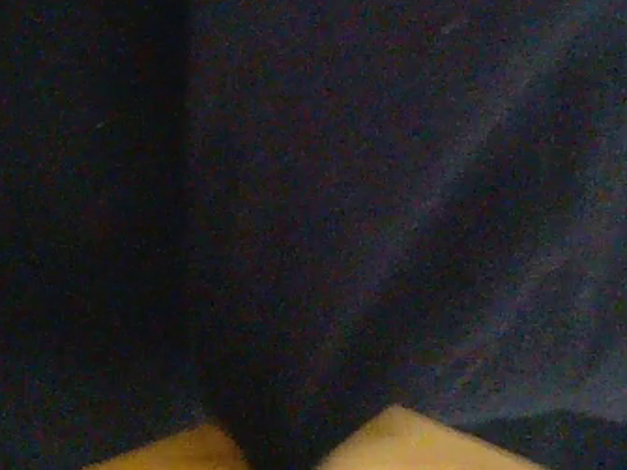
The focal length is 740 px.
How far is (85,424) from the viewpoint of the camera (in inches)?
4.56

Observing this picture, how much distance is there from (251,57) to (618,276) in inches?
5.17

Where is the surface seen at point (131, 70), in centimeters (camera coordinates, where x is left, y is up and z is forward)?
(2.6, 2.4, 10.4)

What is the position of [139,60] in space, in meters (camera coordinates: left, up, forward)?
(0.025, 0.025, 0.104)

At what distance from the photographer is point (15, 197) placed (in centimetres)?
10.1

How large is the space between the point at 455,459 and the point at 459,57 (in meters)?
0.075

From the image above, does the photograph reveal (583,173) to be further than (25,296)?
Yes

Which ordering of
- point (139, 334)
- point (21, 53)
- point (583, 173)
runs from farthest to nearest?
1. point (583, 173)
2. point (139, 334)
3. point (21, 53)

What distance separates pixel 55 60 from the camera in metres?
0.097

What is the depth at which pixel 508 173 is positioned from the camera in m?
0.158

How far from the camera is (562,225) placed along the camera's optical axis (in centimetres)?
17.9

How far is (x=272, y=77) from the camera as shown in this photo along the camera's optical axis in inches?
4.47

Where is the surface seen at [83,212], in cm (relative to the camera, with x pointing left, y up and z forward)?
(3.4, 0.3, 10.7)

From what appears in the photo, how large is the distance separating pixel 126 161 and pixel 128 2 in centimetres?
2.3

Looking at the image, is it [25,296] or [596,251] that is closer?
[25,296]

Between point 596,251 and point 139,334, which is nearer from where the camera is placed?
point 139,334

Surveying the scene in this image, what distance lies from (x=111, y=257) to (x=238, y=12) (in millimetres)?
42

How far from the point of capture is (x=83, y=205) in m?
0.107

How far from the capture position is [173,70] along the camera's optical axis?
0.108 m

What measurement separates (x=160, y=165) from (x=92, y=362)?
32 mm

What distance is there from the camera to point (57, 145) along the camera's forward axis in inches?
3.99

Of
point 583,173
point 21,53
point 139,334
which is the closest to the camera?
point 21,53
